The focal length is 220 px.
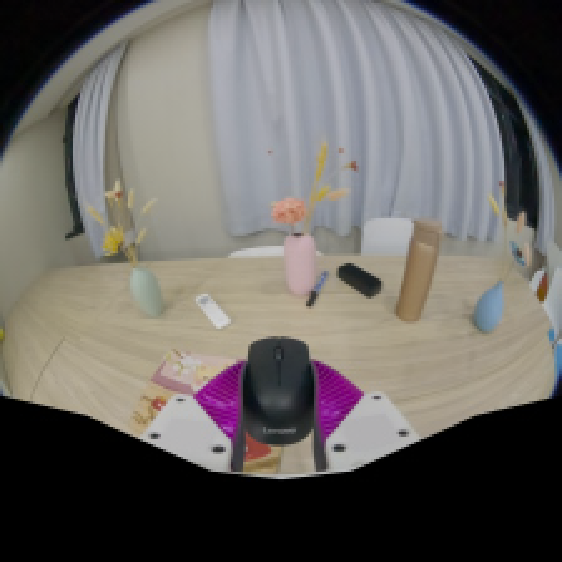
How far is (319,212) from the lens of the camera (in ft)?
3.310

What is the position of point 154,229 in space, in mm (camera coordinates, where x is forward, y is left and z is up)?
(1162, 781, 312)

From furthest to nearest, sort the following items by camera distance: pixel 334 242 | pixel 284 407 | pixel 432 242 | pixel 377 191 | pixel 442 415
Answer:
1. pixel 334 242
2. pixel 377 191
3. pixel 432 242
4. pixel 442 415
5. pixel 284 407

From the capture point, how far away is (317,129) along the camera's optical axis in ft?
2.620

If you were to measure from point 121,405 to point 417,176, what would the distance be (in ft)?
4.387

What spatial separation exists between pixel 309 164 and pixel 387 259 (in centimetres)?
56.1

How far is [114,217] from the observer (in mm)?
970

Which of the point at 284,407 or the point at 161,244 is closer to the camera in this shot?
the point at 284,407

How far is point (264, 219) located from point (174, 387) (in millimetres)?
893

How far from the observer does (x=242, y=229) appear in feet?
3.492

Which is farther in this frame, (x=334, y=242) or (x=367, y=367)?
(x=334, y=242)

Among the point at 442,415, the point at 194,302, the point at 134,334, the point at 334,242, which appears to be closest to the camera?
the point at 442,415

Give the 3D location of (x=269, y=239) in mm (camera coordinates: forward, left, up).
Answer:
(1140, 61, 214)

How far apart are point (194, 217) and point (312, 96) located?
87.0cm

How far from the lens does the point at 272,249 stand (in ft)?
2.546

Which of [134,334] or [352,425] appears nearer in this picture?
[352,425]

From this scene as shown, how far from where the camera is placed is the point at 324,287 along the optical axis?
0.552 meters

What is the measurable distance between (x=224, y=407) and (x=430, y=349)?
0.413m

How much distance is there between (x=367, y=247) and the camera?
0.984 m

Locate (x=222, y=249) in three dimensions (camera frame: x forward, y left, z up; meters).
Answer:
(1.200, 0.334, 0.173)

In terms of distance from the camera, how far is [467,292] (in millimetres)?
462

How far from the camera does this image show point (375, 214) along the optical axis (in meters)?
0.961

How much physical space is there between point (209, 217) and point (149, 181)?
45.0 cm
